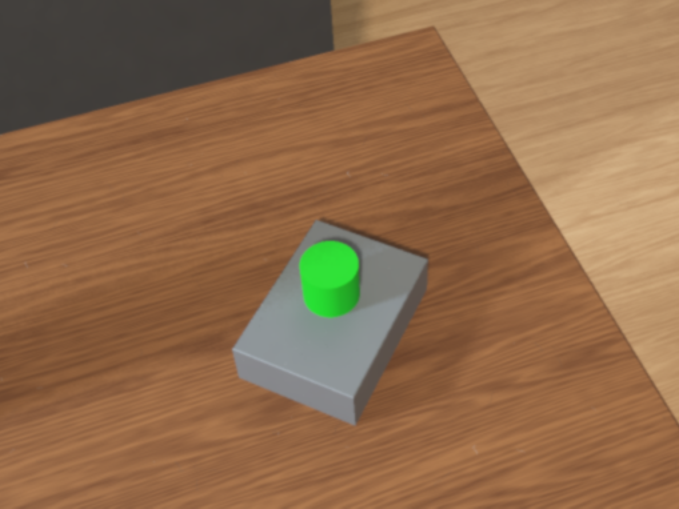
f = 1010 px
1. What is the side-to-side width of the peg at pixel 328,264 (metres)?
0.026 meters
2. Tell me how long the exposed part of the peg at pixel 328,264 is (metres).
0.022 meters
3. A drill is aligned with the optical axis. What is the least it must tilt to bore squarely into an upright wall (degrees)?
53°
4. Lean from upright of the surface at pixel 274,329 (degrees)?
90°
